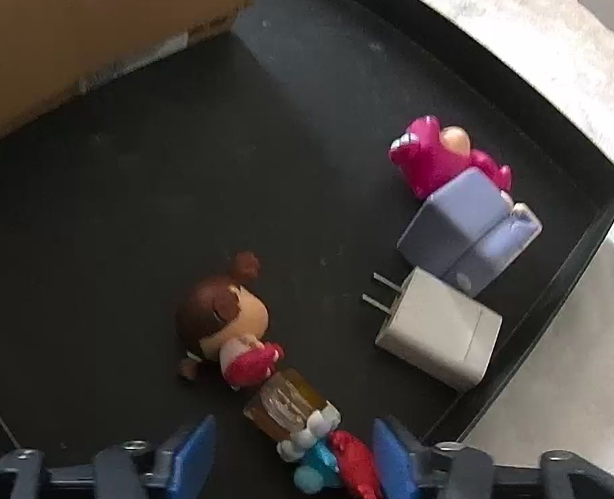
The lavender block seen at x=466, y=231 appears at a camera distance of 7.4 inches.
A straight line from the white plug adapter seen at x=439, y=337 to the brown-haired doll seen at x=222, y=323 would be 3.2 inches long.
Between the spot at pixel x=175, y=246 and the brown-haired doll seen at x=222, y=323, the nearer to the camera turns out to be the brown-haired doll seen at x=222, y=323.
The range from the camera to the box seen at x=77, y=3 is 6.8 inches.
